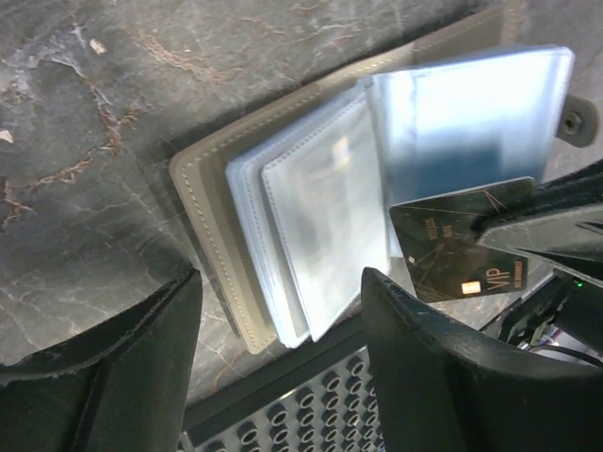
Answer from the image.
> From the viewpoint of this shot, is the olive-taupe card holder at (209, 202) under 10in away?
yes
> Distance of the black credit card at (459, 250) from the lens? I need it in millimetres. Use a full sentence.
The distance from the camera to the black credit card at (459, 250) is 180mm.
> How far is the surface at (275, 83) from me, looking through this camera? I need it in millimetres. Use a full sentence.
From the lens, the surface at (275, 83) is about 133mm away.
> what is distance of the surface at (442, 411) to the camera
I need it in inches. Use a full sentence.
The surface at (442, 411) appears at a camera distance of 2.9in.
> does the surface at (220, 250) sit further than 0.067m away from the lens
yes
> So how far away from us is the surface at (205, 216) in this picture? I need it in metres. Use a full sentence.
The z-distance from the camera to the surface at (205, 216) is 0.141m.
